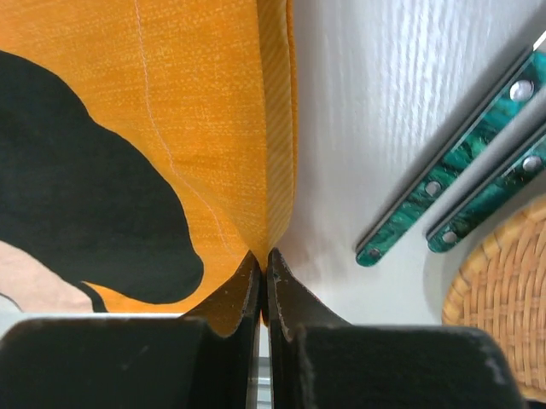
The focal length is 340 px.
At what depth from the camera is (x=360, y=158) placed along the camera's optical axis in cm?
14.9

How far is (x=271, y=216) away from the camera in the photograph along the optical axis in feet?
0.484

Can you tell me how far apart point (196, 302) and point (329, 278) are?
9.2cm

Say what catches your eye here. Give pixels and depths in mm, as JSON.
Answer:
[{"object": "orange mat", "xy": [171, 102], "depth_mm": 140}]

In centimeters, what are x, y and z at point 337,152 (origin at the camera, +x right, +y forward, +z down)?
(2.9, 14.9, -2.5)

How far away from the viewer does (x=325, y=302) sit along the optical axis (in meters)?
0.208

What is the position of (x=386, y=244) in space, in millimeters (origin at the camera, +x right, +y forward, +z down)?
(57, 169, 19)

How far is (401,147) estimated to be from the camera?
144 millimetres

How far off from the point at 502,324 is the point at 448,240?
0.064 m

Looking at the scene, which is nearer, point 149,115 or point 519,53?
point 519,53

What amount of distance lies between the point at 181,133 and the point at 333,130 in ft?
0.218

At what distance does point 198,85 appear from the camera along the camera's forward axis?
0.132m

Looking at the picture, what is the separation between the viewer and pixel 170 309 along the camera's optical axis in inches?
9.15

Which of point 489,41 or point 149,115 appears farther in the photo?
point 149,115

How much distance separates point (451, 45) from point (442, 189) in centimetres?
5.7

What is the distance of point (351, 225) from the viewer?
172 millimetres

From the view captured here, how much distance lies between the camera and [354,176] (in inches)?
6.11
